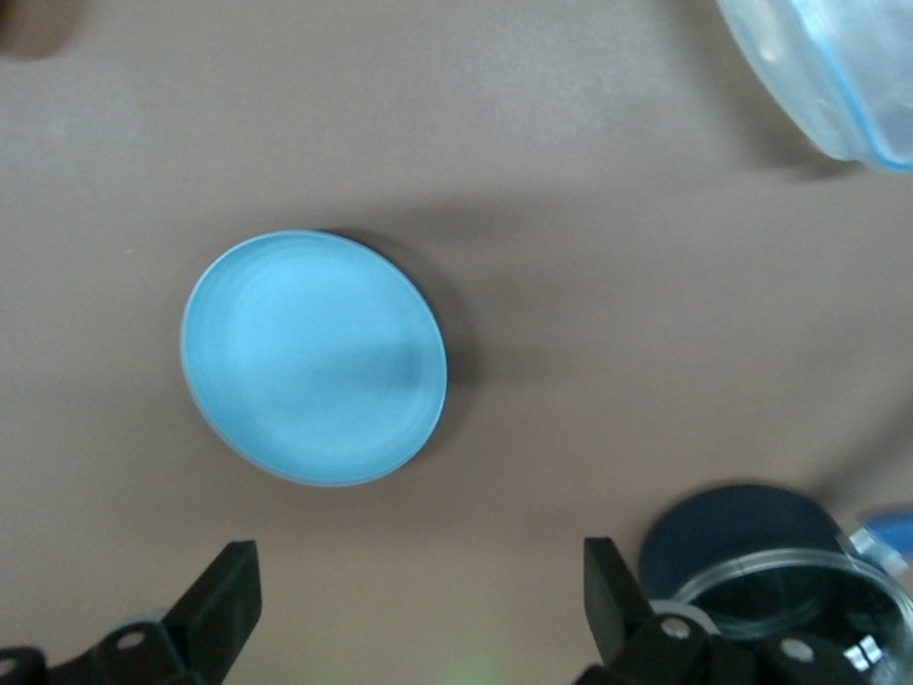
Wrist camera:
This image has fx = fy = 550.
Check whether the width of the light blue plate seen at x=311, y=346 is under 16 cm. Return a boolean.
false
